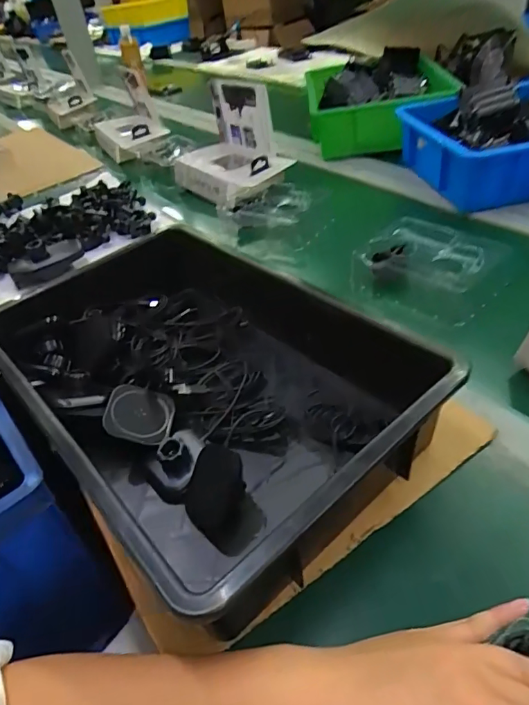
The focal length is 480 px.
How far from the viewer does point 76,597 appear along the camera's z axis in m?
0.56

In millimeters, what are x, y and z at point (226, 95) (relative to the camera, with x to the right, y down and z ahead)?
(-72, -477, 895)

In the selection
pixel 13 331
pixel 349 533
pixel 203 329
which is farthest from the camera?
pixel 203 329

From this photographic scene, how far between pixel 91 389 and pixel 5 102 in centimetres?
180.2

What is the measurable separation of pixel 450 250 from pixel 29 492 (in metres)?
0.56

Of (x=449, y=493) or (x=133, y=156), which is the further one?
(x=133, y=156)

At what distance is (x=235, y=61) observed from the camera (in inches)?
70.10

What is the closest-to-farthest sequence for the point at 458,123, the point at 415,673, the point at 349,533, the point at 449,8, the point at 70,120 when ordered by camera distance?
the point at 415,673 → the point at 349,533 → the point at 458,123 → the point at 449,8 → the point at 70,120

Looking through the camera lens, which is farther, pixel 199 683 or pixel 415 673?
pixel 199 683

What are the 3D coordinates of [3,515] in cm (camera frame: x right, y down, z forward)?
(-26.1, 16.3, 47.4)

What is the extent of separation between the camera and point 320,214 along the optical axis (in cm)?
77.4

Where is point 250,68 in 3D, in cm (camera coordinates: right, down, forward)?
(-5.0, -102.0, 173.4)

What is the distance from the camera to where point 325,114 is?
2.961 feet

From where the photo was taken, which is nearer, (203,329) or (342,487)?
(342,487)

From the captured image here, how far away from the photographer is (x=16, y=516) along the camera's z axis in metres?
0.49

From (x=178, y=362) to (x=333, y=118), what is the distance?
2.098 ft

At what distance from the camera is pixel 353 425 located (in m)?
0.43

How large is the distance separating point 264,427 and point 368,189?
1.740 ft

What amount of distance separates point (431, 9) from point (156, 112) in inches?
31.98

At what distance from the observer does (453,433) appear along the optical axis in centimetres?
42.4

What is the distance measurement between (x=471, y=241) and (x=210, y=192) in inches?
18.89

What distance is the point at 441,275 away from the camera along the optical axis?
1.984ft

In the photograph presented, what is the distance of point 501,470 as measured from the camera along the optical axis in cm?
40.2
